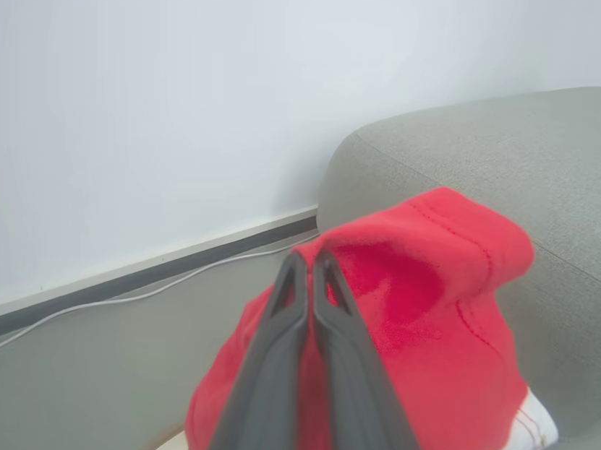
Query: How far does the point at 76,331 lie from the point of view of this shot?
Result: 64.2 cm
Query: i need the depth for the point at 568,422
Result: 37.1 cm
Query: distance from camera to the point at 140,250?
Result: 69.6 cm
Query: Verify: the point at 135,264 has smaller depth from the camera than the point at 67,49. Answer yes or no.
Result: No
Query: Based on this photo, what's the distance between the point at 67,49 and the point at 76,331?
Result: 47.1 cm
Query: The point at 233,14 closer than 70 cm to the lens? Answer yes or no.
Result: Yes
Query: From this vantage point, how far off is the point at 50,433?
Result: 49.6 cm
Query: For the log: distance between the point at 140,250 and the point at 233,14?
Result: 45.1 cm
